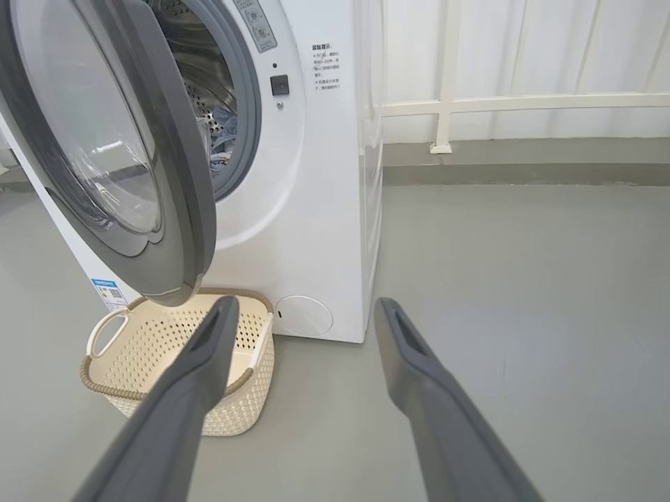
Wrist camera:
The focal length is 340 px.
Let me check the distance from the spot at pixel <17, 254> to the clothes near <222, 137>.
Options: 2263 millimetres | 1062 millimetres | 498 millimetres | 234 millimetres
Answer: 1062 millimetres
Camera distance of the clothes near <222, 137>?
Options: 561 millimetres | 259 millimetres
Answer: 561 millimetres
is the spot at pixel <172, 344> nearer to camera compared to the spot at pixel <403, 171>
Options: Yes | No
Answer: Yes
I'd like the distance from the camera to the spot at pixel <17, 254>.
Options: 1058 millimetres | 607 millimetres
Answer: 1058 millimetres
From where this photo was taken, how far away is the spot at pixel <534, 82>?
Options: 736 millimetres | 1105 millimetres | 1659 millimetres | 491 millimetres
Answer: 1105 millimetres
